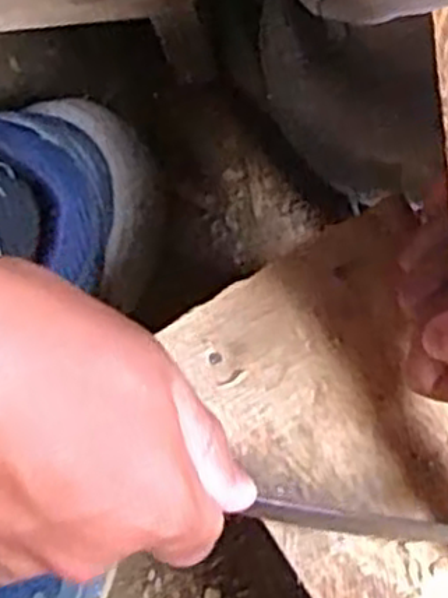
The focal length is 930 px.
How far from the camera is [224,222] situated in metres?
0.53

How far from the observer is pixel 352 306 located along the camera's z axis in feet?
1.20

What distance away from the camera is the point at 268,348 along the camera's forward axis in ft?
1.20

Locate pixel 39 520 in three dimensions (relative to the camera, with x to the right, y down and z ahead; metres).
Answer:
(-0.044, 0.054, 0.235)

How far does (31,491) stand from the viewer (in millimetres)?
230

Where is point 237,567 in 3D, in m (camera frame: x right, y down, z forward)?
(0.008, 0.138, 0.477)

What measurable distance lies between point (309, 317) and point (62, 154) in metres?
0.15

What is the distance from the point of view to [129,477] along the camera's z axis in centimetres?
24.4

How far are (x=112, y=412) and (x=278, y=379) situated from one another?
132 mm

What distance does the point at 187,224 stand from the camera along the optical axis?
531 mm

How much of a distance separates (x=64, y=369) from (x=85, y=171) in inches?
9.38

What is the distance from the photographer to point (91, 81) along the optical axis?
54.8 centimetres

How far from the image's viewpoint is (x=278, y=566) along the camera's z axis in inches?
18.73

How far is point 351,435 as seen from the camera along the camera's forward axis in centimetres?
35.3

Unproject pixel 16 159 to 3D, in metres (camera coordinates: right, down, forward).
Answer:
(-0.091, -0.061, 0.432)

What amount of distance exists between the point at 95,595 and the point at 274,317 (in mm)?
179
